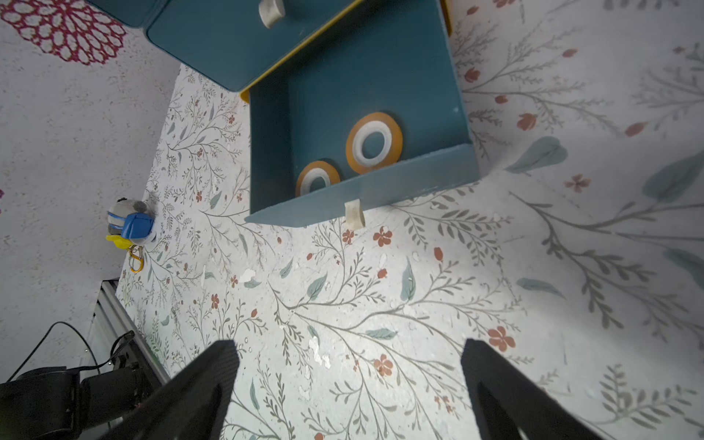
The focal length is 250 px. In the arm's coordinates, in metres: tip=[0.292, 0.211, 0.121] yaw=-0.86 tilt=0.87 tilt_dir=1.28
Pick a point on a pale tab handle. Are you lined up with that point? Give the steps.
Pale tab handle: pixel (353, 208)
Spot straight below the gripper: (429, 320)
Error right in the picture ≈ -0.042 m
Error up in the picture ≈ 0.078 m
Picture right, in the arm's axes = (cos(yaw), sin(yaw)) = (cos(-0.86), sin(-0.86)) = (0.652, -0.758)
Picture up, in the arm's axes = (-sin(yaw), cos(yaw)) = (0.758, 0.652)
Move = error right × picture right + error up × picture up = -0.042 × (0.652, -0.758) + 0.078 × (0.758, 0.652) = (0.032, 0.083) m
Goal = tip + move = (0.292, 0.211) + (0.032, 0.083) = (0.324, 0.294) m
Length of the move = √(0.032² + 0.083²) = 0.089 m
Lined up (within 0.02 m)? 0.089 ≥ 0.02, so no
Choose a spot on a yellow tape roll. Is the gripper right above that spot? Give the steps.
Yellow tape roll: pixel (377, 123)
Spot straight below the gripper: (429, 320)
Error right in the picture ≈ -0.032 m
Error up in the picture ≈ 0.158 m
Picture right, in the arm's axes = (cos(yaw), sin(yaw)) = (cos(-0.86), sin(-0.86)) = (0.652, -0.758)
Picture up, in the arm's axes = (-sin(yaw), cos(yaw)) = (0.758, 0.652)
Move = error right × picture right + error up × picture up = -0.032 × (0.652, -0.758) + 0.158 × (0.758, 0.652) = (0.099, 0.127) m
Goal = tip + move = (0.292, 0.211) + (0.099, 0.127) = (0.391, 0.338) m
Length of the move = √(0.099² + 0.127²) = 0.161 m
Lined up (within 0.02 m)? 0.161 ≥ 0.02, so no
